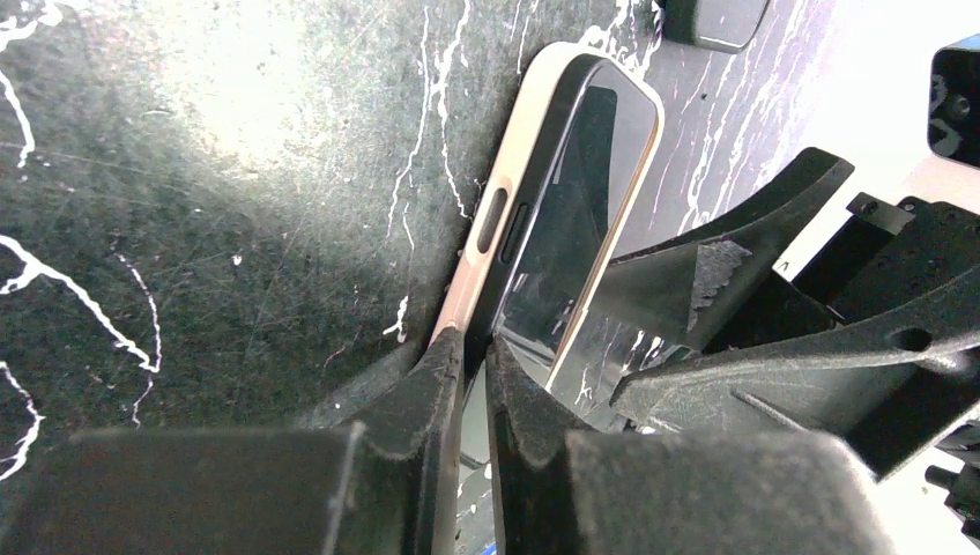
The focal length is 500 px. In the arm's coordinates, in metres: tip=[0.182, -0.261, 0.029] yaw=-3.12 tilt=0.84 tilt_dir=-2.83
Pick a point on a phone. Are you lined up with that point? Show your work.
Phone: at (549, 237)
Spot straight below the gripper: (438, 318)
Error right in the image: about 0.029 m
Error up in the image: about 0.025 m
Image right, in the arm's axes = (cos(yaw), sin(yaw)) = (cos(-3.12), sin(-3.12)) = (-1.000, -0.022)
Image up, in the arm's axes = (-sin(yaw), cos(yaw)) = (0.022, -1.000)
Move = error right * image right + error up * image up = 0.029 * (-1.000, -0.022) + 0.025 * (0.022, -1.000) = (-0.028, -0.026) m
New position = tip + move = (0.182, -0.261) + (-0.028, -0.026) = (0.154, -0.287) m
Distance to move = sqrt((-0.028)^2 + (-0.026)^2) = 0.038 m
Lined up (within 0.02 m)? 0.038 >= 0.02, so no
